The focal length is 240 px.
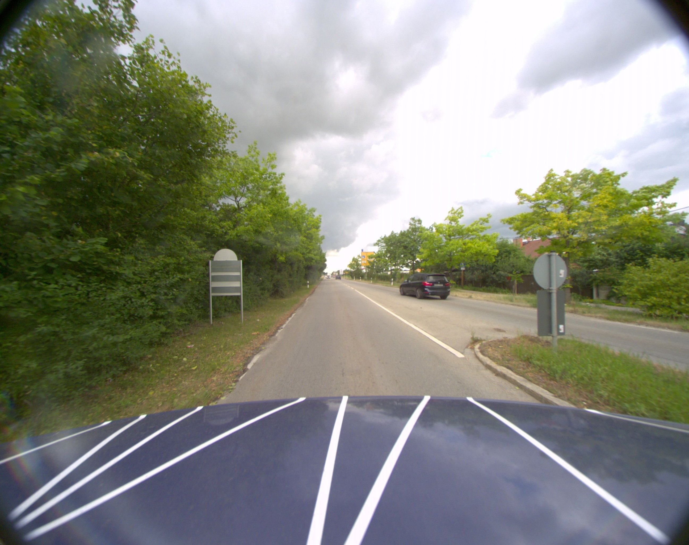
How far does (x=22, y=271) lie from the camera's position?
270 cm

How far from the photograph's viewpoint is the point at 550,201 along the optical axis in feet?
33.8

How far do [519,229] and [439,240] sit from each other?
29.5 ft

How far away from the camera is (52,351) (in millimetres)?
2732

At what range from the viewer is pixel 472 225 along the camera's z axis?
1942cm

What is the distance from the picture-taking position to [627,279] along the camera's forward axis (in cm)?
818

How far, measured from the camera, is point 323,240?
2081 centimetres

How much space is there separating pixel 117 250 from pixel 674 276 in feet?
47.7

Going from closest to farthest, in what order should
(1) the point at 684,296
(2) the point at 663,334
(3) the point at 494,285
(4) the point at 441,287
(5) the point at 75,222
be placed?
(5) the point at 75,222 < (2) the point at 663,334 < (1) the point at 684,296 < (4) the point at 441,287 < (3) the point at 494,285

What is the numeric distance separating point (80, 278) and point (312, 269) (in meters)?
41.8

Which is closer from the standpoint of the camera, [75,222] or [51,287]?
[51,287]

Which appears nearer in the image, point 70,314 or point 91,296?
point 70,314

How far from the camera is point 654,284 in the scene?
24.9 feet

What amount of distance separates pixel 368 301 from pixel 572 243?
10144mm

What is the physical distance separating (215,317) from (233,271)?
2.34 metres

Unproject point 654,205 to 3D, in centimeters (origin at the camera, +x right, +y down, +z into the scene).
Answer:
(1160, -262, 911)

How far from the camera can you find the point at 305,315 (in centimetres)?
1036

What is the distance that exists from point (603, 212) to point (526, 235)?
2.46m

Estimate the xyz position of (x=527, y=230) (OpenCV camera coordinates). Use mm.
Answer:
(8371, -2077, 11134)

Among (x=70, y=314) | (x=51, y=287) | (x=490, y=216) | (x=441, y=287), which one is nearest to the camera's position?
(x=70, y=314)

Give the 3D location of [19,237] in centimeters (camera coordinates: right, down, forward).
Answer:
(-411, -48, 305)

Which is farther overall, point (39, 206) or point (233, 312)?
point (233, 312)

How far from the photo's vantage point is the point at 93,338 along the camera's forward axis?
310 cm
